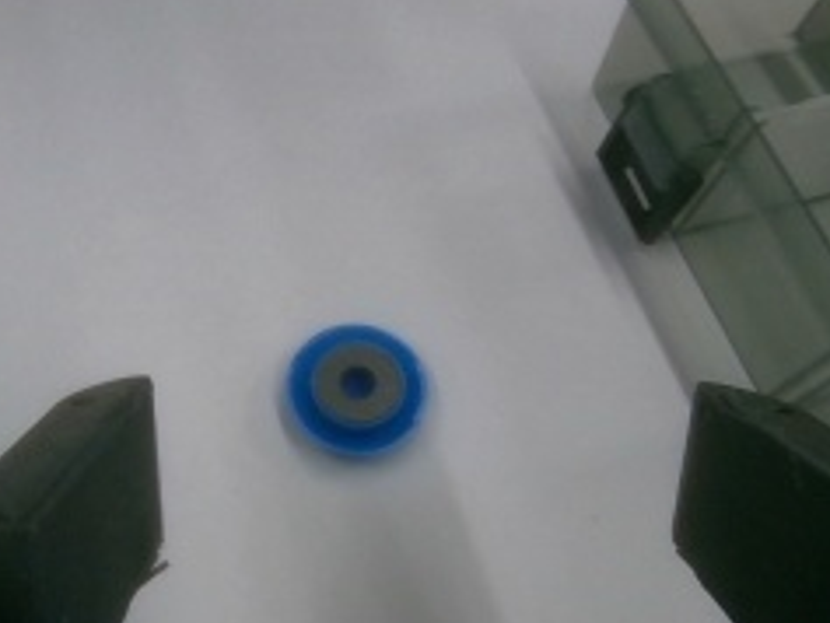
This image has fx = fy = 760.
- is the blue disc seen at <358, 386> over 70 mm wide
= no
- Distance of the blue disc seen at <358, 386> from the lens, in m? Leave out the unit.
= 0.160
